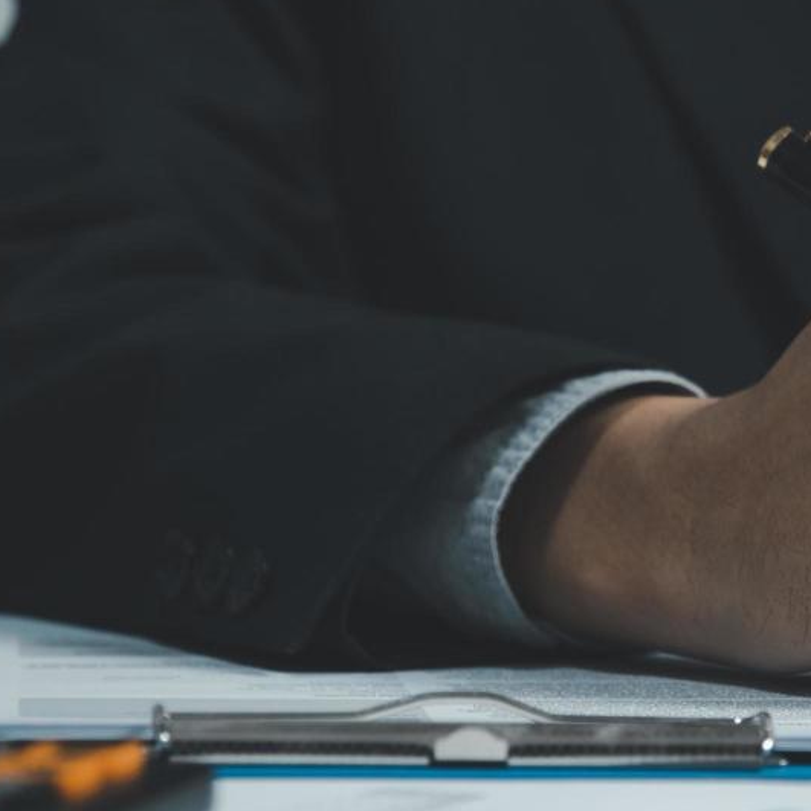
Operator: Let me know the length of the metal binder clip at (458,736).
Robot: Approx. 107 millimetres
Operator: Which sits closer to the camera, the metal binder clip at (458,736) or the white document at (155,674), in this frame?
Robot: The metal binder clip
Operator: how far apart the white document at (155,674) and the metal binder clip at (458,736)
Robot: Approx. 133 millimetres
